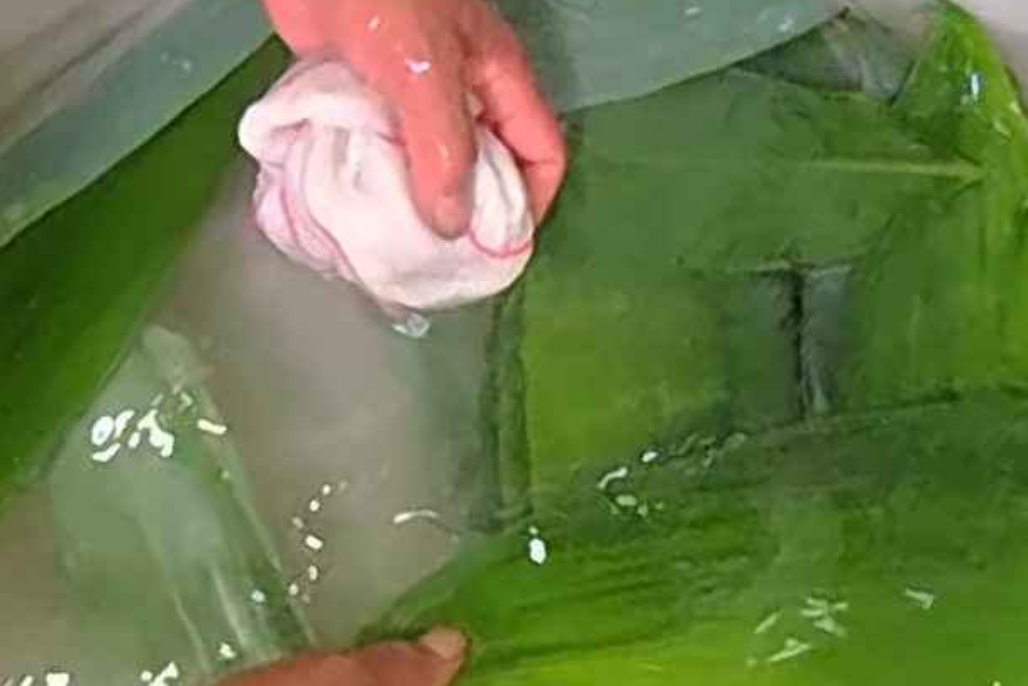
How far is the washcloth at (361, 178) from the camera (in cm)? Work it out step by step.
Edges: (238, 129), (527, 263)
Physical size ≈ 10.1 cm
Size in the image = sqrt((527 - 238)^2 + (263 - 129)^2) = 319 px
Focal length ≈ 1260 px
Depth = focal length * physical size / size in the image = 1260 * 10.1 / 319 = 39.9 cm
